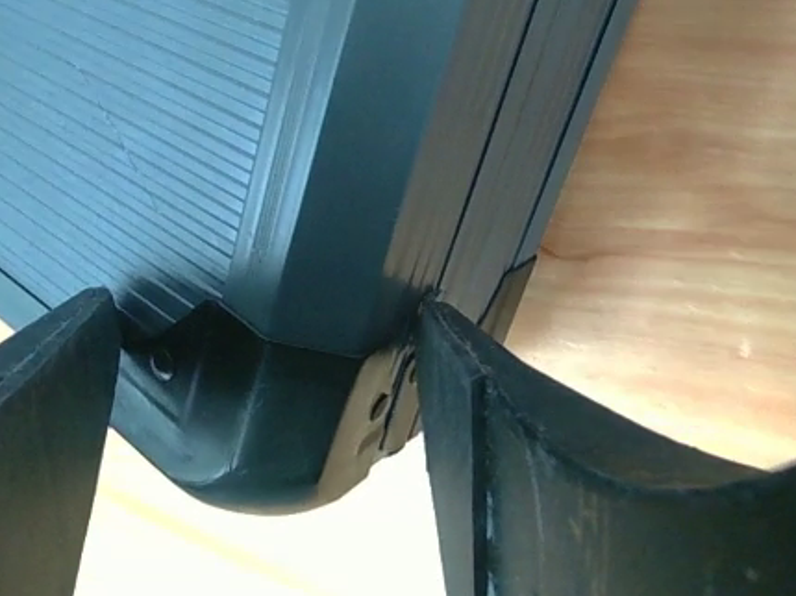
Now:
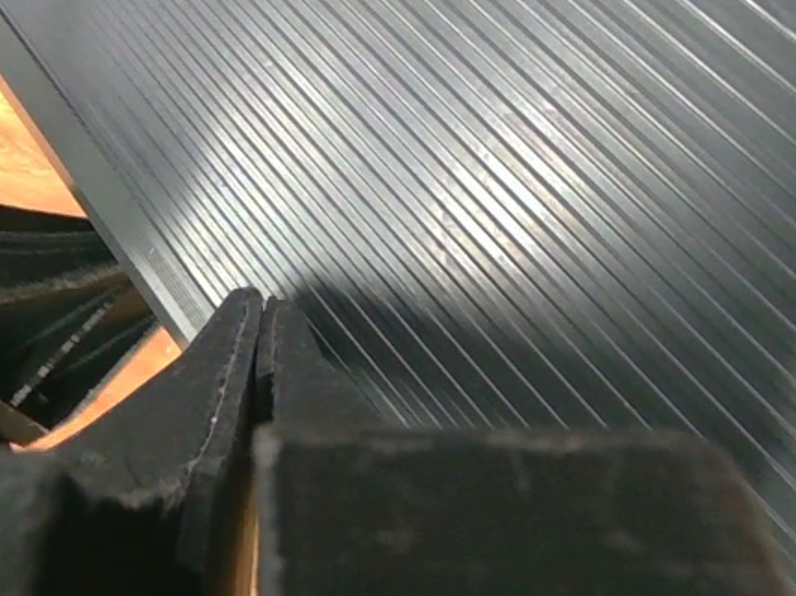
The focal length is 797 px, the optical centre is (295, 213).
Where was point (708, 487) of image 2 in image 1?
on the gripper
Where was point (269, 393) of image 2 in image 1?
on the gripper
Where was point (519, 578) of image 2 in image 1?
on the gripper
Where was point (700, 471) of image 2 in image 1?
on the gripper
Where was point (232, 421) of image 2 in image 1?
on the gripper
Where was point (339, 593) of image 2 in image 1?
on the gripper
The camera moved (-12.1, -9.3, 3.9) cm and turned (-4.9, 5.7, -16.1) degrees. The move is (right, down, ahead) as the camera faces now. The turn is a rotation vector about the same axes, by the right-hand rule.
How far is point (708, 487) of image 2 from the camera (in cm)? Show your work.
In image 1: it moves with the camera, so can't triangulate
Depth by eye ≈ 3.3 cm
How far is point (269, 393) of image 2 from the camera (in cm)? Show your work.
In image 1: it moves with the camera, so can't triangulate
Depth by eye ≈ 9.8 cm
